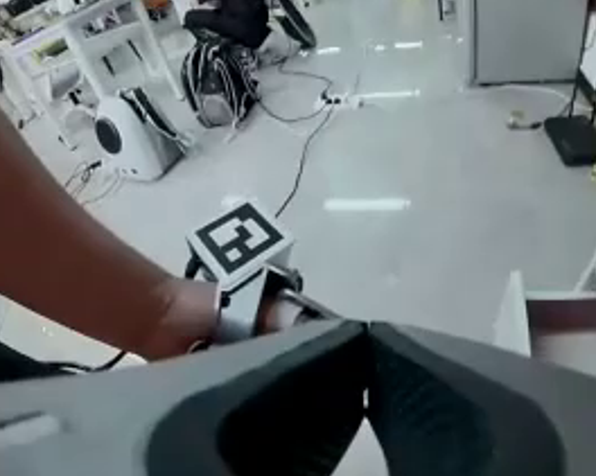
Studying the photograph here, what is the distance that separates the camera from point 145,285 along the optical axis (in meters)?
0.245

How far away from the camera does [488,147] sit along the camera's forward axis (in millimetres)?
1117

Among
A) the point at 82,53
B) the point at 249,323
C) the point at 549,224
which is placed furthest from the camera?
the point at 82,53

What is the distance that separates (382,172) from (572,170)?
0.687 meters

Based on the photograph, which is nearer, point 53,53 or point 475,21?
point 475,21

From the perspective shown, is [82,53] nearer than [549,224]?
No

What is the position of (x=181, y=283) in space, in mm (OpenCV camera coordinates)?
(-85, 35, 258)

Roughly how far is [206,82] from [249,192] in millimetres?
665

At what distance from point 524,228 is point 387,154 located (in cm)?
59.0

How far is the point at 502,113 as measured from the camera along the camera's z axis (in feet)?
3.928

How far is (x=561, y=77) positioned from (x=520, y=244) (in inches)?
39.36

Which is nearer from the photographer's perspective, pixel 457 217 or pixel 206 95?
pixel 457 217

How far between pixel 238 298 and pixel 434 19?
2.616m

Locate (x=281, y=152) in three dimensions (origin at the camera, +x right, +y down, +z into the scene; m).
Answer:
(-0.080, -0.367, 1.459)

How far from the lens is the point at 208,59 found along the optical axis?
1.491m

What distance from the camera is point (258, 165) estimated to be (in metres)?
1.448

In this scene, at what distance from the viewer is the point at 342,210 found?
116.1cm

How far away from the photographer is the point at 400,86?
1.535 m

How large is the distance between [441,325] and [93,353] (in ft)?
3.543

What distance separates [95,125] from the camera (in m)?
1.490

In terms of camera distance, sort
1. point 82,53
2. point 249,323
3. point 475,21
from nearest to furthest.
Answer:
point 249,323
point 475,21
point 82,53

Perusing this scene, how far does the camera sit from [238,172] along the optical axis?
145.8cm

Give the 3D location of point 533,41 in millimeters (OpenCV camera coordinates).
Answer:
(1021, -819, 1088)
